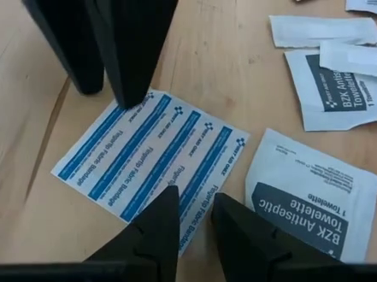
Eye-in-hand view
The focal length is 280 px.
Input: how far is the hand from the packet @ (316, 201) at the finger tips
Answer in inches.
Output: 1.9 inches.
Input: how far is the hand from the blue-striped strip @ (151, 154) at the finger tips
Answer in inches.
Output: 1.3 inches.
